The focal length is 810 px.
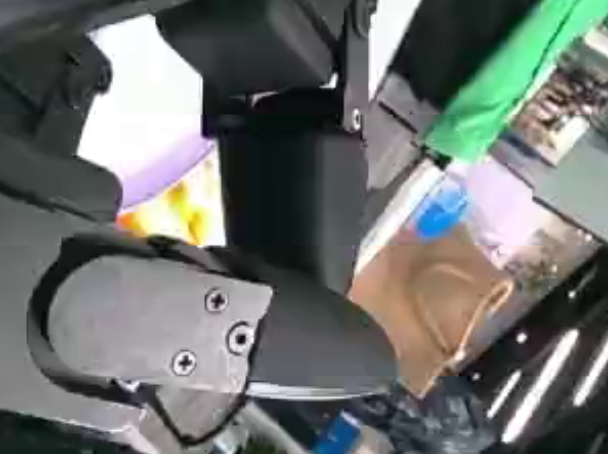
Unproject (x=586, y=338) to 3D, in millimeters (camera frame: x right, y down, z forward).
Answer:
(1955, 773, 5770)

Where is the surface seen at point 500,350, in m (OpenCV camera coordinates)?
(1.548, 0.980, 6.563)

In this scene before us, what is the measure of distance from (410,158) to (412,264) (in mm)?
521

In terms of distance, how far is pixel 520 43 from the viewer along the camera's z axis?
949 mm

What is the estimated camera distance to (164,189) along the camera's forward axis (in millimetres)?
409

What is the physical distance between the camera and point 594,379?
5411 mm

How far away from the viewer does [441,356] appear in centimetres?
161.5

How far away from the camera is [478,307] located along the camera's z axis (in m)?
1.656

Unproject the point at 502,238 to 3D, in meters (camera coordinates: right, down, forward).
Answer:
(1.625, 0.086, 6.774)

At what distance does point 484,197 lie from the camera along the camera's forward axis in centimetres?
682.5

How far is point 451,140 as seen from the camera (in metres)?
1.076

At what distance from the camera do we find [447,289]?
165.4cm

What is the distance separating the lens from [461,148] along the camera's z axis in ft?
3.556
